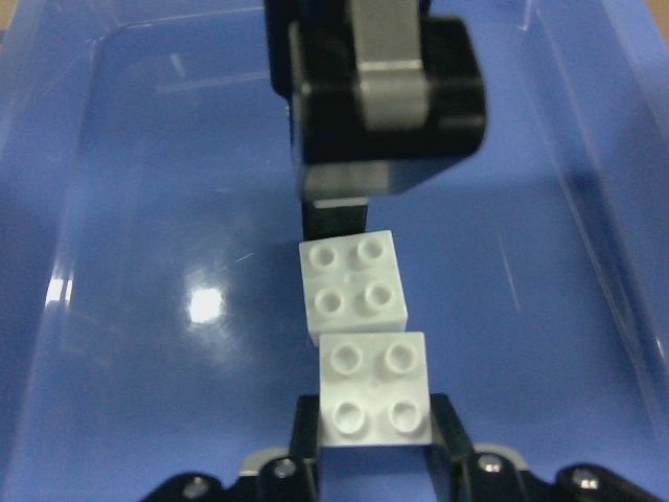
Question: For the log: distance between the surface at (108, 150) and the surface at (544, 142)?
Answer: 187 millimeters.

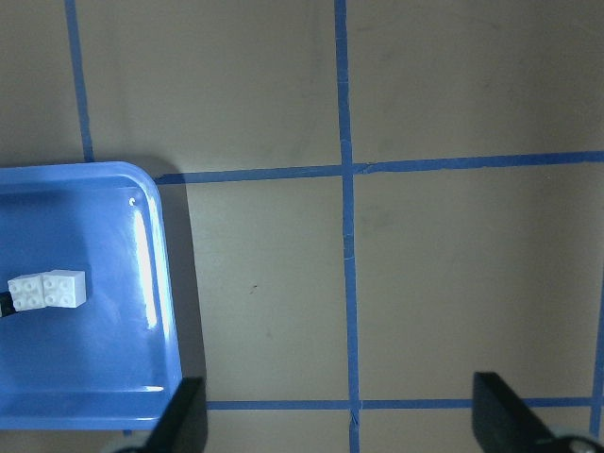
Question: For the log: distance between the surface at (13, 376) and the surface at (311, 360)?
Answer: 327 millimeters.

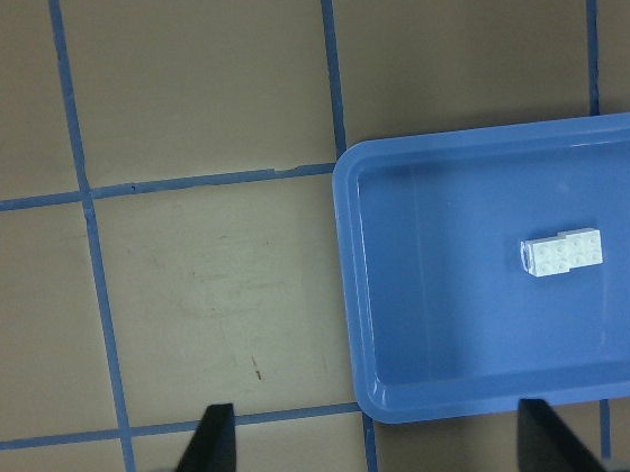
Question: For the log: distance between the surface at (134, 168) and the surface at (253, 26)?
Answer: 170 millimeters.

